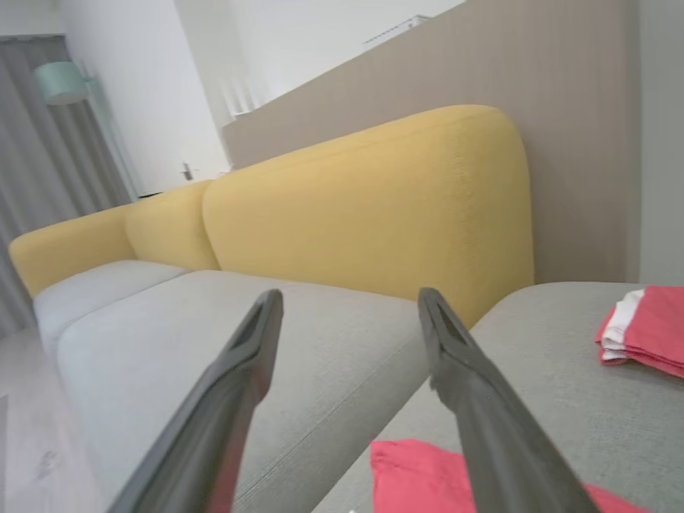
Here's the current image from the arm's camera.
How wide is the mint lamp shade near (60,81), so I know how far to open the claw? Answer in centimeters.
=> 28 centimeters
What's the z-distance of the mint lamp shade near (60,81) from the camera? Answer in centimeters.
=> 219 centimeters
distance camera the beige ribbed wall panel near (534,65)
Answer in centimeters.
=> 69 centimeters
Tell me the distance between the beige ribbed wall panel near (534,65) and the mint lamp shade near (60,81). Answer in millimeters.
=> 2835 millimeters
